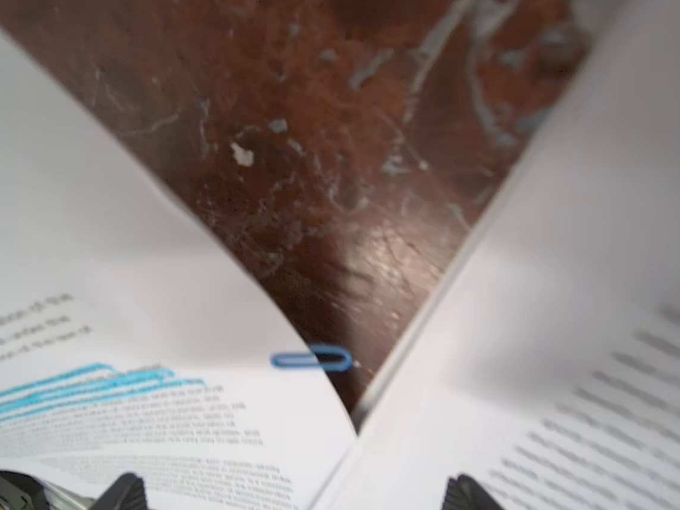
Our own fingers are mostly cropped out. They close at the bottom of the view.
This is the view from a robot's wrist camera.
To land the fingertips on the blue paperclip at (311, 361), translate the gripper 0.5 cm right, 0.5 cm up and 3.8 cm forward.
